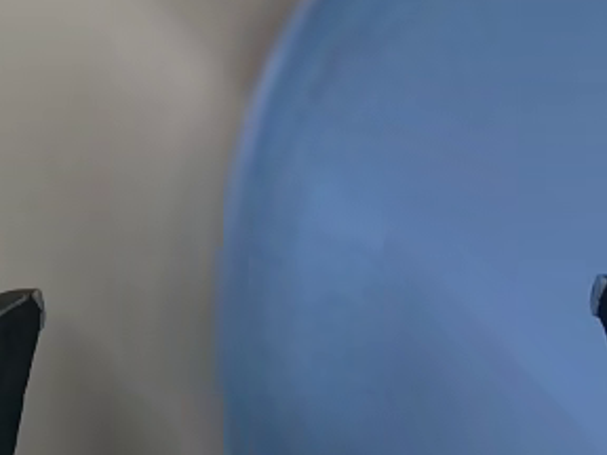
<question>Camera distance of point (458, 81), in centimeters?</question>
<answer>16.3</answer>
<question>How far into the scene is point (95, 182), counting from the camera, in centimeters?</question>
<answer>12.6</answer>
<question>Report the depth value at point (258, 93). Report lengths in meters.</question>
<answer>0.141</answer>
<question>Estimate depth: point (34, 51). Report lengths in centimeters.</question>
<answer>12.6</answer>
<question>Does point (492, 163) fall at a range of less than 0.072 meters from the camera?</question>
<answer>No</answer>
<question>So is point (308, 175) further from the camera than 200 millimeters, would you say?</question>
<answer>No</answer>
